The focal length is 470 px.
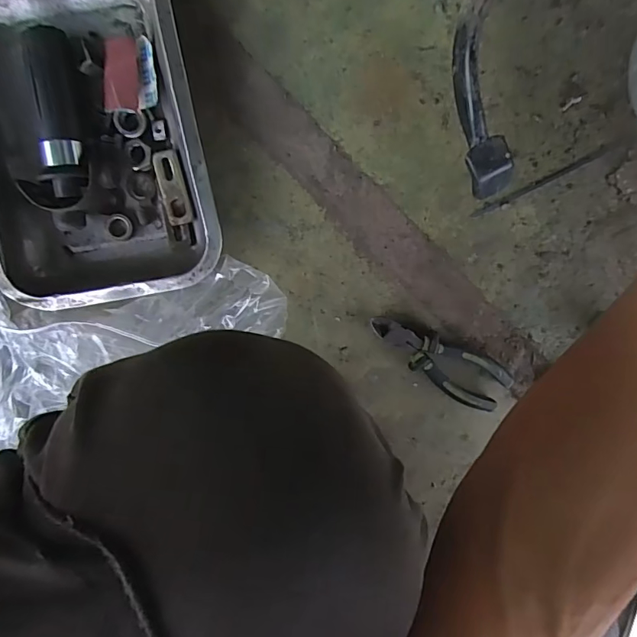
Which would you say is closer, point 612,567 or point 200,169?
point 612,567

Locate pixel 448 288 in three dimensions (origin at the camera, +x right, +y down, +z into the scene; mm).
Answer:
(126, -29, 452)

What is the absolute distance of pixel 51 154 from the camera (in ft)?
1.221

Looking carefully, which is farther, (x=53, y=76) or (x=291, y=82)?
(x=291, y=82)

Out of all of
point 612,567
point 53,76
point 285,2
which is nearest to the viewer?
point 612,567

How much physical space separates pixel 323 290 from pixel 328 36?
21.9cm

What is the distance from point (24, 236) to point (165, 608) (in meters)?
0.399

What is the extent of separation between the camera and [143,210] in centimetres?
41.2

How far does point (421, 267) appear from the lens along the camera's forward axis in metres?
0.444

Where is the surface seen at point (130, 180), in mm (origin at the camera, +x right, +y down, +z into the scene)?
(-163, -120, 405)

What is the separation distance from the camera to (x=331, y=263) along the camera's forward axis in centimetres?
43.8

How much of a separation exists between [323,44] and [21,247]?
30.9 centimetres

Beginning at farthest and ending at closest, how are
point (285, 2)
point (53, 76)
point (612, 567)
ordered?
1. point (285, 2)
2. point (53, 76)
3. point (612, 567)

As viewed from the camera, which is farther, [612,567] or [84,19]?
[84,19]

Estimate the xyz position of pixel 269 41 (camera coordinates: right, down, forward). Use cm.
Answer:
(-4.2, -23.8, 40.1)

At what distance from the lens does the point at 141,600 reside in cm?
8.7

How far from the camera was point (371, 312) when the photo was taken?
0.447 metres

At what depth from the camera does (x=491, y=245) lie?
44.7 centimetres

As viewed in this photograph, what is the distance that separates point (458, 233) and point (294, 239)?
6.14 inches

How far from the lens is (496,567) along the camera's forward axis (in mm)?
176

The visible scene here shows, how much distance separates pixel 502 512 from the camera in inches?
7.36

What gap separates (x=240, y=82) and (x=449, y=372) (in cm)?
32.5

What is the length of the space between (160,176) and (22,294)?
0.150 m
